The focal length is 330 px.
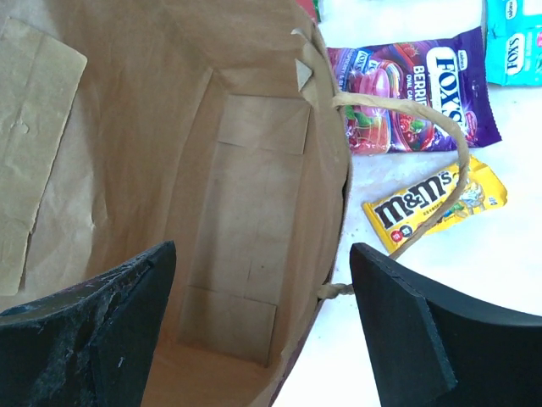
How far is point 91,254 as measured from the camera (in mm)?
249

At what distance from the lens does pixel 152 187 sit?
0.323m

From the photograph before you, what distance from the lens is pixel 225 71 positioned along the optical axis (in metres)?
0.370

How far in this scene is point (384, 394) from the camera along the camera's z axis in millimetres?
107

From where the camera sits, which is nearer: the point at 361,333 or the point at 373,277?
the point at 373,277

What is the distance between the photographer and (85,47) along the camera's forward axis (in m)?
0.232

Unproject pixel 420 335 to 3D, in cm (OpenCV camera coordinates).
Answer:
(3.7, 3.2, 8.2)

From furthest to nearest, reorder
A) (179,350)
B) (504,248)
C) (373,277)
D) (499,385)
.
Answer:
(179,350) > (504,248) > (373,277) > (499,385)

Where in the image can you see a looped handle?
(453,161)

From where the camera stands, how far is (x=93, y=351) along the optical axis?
80 mm

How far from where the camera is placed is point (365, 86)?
357mm

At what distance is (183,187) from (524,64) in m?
0.374

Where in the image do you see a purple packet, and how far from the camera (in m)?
(406, 85), 0.349 m

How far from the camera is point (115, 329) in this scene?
9.1 centimetres

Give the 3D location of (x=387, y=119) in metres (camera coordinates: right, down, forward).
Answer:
(0.124, -0.092, 0.352)

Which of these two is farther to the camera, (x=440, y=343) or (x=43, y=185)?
(x=43, y=185)

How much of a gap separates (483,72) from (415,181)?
0.417ft

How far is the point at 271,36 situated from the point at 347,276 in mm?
247

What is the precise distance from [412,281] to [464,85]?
327 millimetres
